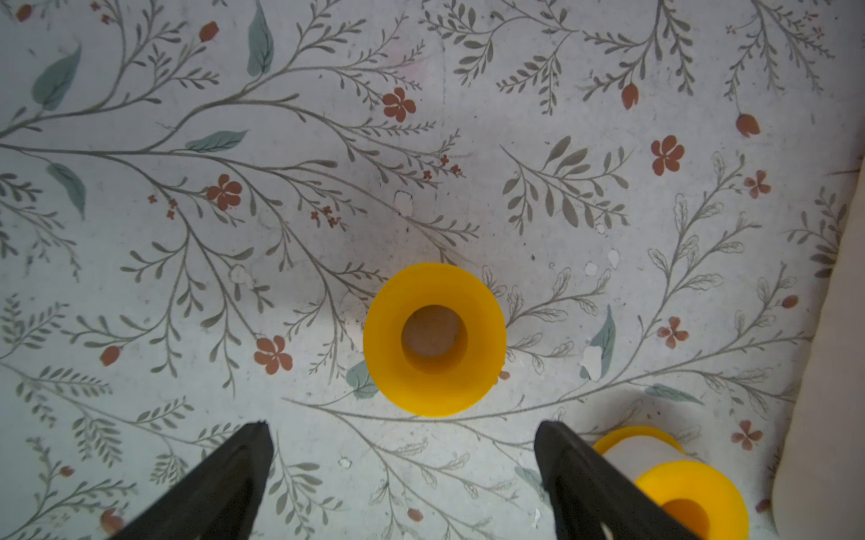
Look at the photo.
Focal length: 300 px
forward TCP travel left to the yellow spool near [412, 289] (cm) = 4
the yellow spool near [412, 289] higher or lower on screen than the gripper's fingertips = higher
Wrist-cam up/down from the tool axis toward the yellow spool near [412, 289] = up
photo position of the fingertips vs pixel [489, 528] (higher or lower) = higher
